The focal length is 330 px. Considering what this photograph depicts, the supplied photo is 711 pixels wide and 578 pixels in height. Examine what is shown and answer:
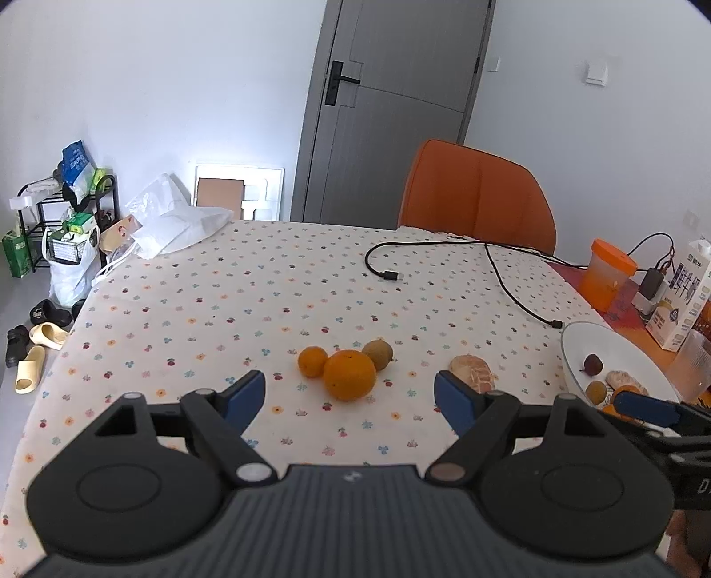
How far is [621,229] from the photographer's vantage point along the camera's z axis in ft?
2.61

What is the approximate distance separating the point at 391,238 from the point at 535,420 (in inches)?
18.31

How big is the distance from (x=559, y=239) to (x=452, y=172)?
652mm

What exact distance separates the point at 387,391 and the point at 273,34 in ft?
5.46

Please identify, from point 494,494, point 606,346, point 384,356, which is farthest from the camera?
point 606,346

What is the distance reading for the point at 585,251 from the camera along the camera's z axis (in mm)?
961

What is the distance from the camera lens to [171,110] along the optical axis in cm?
126.7

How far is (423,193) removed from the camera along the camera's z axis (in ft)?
2.31

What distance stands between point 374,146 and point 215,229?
140.2 centimetres

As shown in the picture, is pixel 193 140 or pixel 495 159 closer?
pixel 495 159

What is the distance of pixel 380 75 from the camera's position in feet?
4.56

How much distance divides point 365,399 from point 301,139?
5.100ft

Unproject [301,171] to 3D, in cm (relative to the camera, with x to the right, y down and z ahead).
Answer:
(-26.2, -64.7, 160.9)

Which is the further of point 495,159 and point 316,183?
point 316,183

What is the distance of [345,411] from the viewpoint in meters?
0.24

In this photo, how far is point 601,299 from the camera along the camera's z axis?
0.48 m

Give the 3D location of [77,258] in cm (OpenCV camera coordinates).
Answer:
(-126.2, -17.8, 111.5)

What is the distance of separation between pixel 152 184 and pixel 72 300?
68.9 cm

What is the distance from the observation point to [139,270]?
1.077ft

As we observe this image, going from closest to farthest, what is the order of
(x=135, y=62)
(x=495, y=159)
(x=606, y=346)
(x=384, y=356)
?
(x=384, y=356)
(x=606, y=346)
(x=495, y=159)
(x=135, y=62)

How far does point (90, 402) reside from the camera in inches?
7.17

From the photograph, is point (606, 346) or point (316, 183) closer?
point (606, 346)

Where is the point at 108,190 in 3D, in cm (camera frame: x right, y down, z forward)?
(-127.3, -55.8, 130.7)
